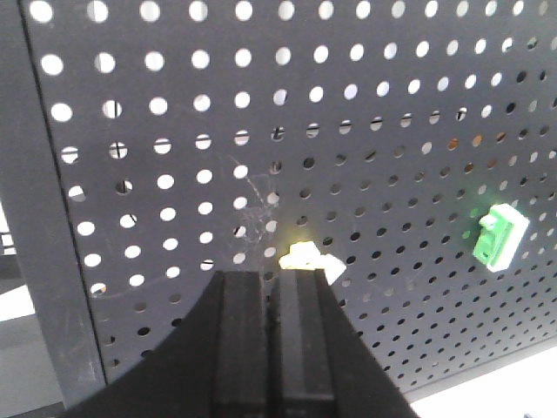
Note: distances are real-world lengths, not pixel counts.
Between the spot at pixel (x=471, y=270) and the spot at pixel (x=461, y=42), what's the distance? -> 161 mm
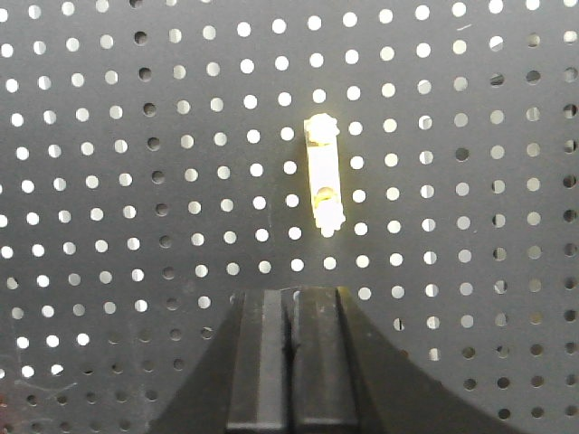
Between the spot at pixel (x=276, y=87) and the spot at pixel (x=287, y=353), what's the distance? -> 144 mm
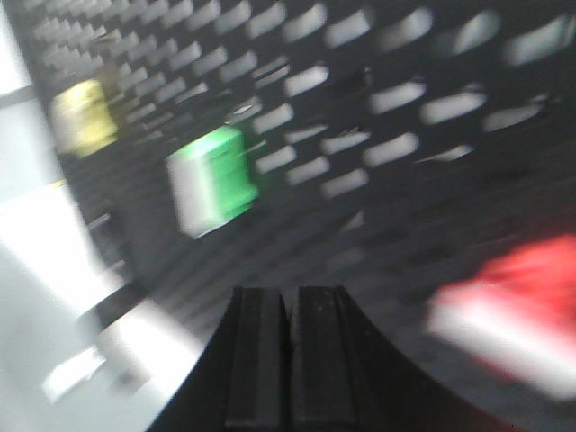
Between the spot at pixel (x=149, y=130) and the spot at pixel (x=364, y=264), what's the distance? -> 145 mm
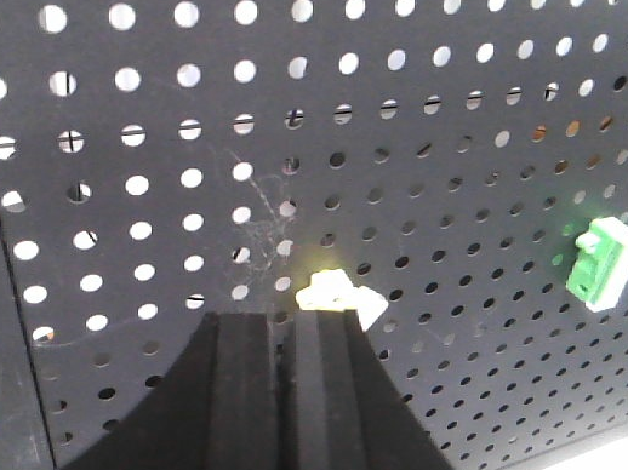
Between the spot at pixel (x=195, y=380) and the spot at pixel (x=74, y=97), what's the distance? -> 98 mm
